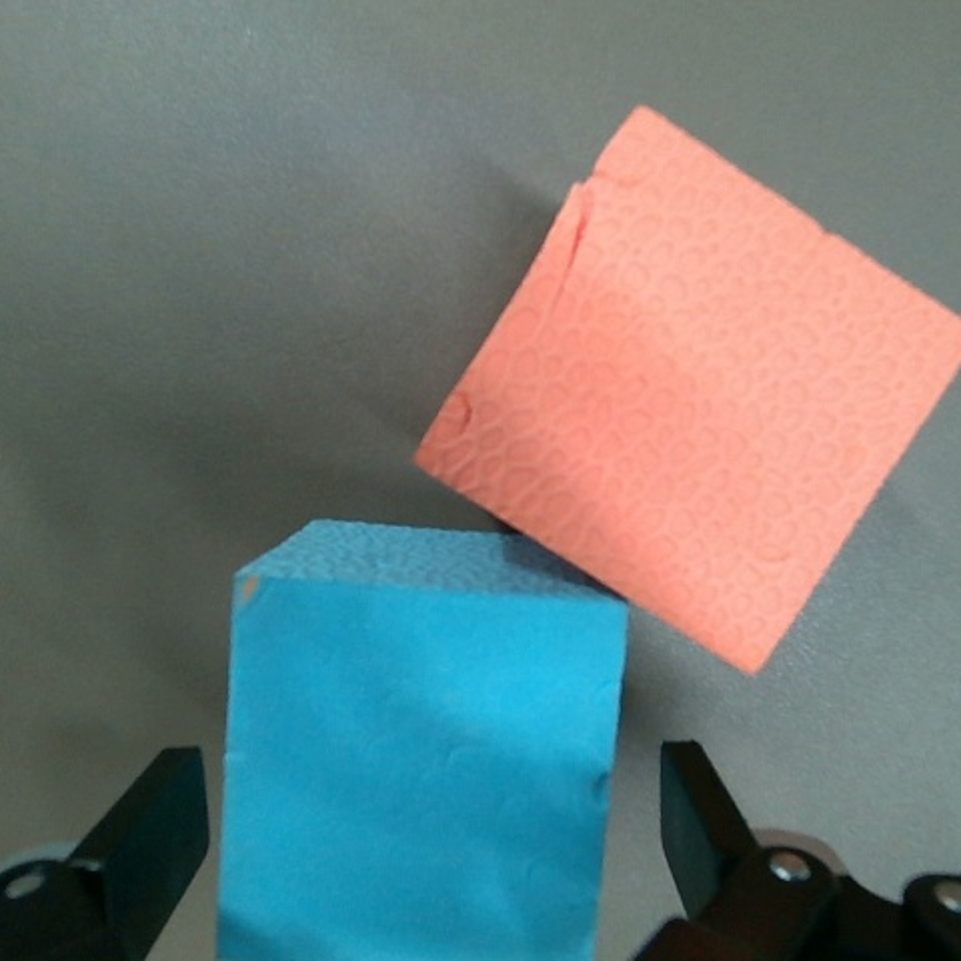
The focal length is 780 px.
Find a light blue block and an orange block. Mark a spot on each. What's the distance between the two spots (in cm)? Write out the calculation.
Light blue block: pixel (423, 753), depth ≈ 11.5 cm
Orange block: pixel (701, 379), depth ≈ 10.9 cm
Gap in the image plane ≈ 6.8 cm
Depth gap = 11.5 - 10.9 = 0.6 cm
Straight-line distance = √(gap in the image plane² + depth gap²) = √(6.8² + 0.6²) = 6.8 cm
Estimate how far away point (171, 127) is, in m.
0.167
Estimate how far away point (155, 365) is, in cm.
17.0
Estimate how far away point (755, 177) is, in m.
0.167
